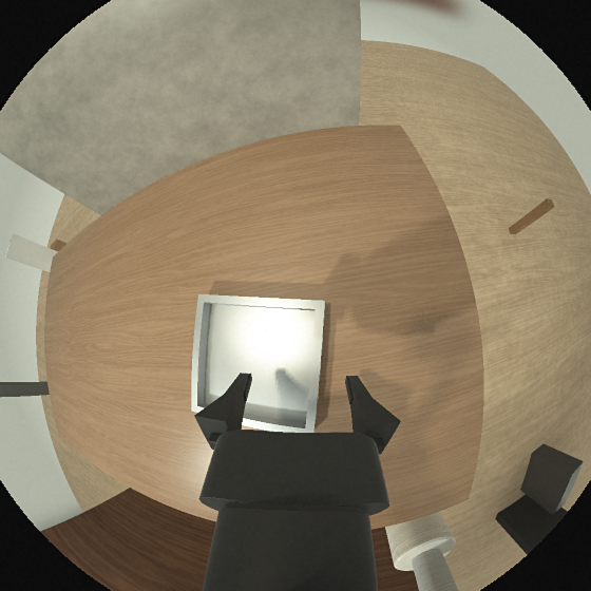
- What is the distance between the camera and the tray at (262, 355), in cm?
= 19.2
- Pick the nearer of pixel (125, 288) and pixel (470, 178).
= pixel (125, 288)
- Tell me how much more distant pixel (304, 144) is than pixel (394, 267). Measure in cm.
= 4.5
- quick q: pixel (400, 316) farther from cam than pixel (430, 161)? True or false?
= false
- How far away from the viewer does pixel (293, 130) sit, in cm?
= 43.6
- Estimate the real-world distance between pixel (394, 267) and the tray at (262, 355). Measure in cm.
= 14.9
